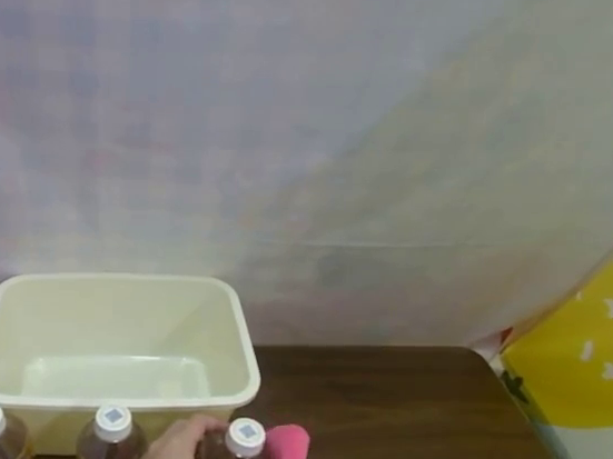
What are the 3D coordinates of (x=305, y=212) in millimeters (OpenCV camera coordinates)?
(-2, -19, 572)

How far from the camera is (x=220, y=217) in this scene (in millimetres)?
552

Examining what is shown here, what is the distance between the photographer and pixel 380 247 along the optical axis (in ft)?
2.122

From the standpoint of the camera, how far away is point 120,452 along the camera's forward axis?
42.4 centimetres

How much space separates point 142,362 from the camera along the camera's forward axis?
2.166 ft

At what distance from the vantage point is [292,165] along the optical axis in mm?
520

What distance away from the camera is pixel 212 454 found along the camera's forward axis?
0.450 m

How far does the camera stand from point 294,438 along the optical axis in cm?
47.1

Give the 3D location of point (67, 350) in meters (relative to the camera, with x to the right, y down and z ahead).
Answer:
(-0.288, 0.166, 0.621)

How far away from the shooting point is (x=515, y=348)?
2.810ft

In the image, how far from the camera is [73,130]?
1.449ft
